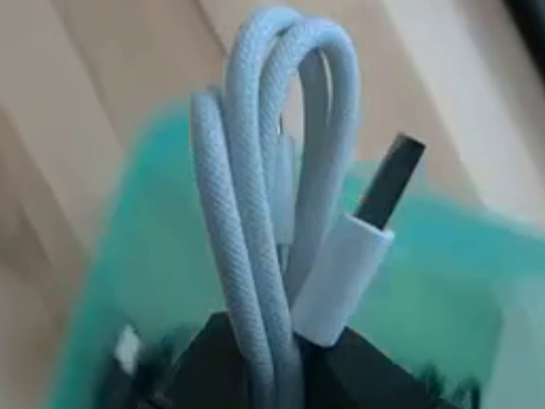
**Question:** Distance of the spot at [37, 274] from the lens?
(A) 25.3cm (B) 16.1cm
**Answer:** A

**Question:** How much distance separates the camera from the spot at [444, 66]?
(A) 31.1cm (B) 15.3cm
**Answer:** A

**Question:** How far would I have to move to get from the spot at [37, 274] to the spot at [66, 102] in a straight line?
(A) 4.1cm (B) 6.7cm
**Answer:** B

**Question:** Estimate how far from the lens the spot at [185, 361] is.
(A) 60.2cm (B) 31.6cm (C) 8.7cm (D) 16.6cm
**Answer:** C

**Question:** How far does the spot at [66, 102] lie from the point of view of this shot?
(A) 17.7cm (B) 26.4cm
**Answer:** B

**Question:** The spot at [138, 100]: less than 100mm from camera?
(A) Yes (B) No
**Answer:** B

